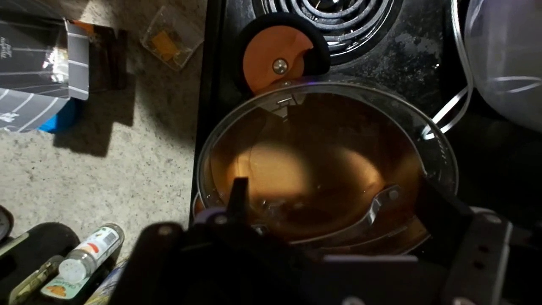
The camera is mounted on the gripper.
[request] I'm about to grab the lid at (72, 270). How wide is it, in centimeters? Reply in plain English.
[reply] Looks like 3.8 cm.
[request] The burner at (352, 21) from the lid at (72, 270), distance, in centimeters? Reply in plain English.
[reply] Approximately 50.7 cm.
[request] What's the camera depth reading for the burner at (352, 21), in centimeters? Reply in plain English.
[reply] 37.7 cm from the camera.
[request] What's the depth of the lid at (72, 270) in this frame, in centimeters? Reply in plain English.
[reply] I'd say 44.3 cm.
